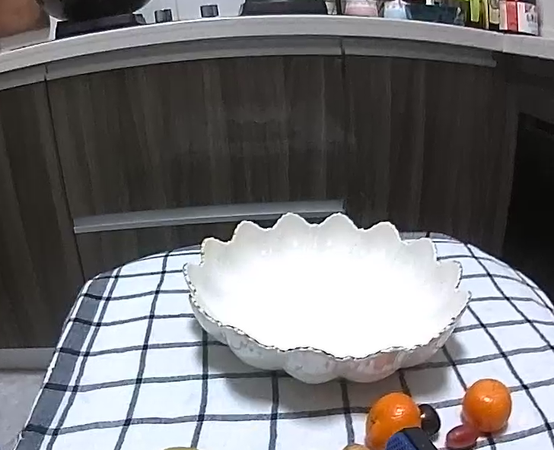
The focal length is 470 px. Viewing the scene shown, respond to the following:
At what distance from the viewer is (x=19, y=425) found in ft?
2.91

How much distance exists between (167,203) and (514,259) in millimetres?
773

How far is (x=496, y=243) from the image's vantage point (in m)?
1.02

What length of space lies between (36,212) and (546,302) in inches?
37.10

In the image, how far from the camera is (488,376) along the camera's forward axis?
39.2 centimetres

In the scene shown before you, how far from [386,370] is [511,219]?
2.547 feet

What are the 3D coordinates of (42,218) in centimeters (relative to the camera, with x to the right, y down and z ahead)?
(-49.4, -2.5, 91.3)

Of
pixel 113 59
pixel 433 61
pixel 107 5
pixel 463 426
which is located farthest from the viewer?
pixel 107 5

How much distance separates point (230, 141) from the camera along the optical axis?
2.981ft

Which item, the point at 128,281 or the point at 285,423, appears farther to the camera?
the point at 128,281

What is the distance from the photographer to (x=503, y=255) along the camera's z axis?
3.338 feet

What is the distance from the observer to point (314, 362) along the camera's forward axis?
335mm

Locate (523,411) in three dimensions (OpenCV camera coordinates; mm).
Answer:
(222, 148, 344)

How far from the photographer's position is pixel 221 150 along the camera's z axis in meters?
0.91

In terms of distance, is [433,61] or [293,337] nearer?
[293,337]

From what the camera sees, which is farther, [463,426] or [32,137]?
[32,137]

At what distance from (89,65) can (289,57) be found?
0.38 meters

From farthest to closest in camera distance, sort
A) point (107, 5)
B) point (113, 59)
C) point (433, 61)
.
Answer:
1. point (107, 5)
2. point (433, 61)
3. point (113, 59)

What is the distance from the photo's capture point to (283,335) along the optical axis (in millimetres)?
453

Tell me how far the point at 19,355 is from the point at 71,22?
858 millimetres

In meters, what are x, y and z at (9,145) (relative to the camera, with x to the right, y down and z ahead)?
(-0.538, -0.182, 0.845)

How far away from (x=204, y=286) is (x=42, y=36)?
1.20 metres

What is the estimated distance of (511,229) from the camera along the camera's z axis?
0.98 m
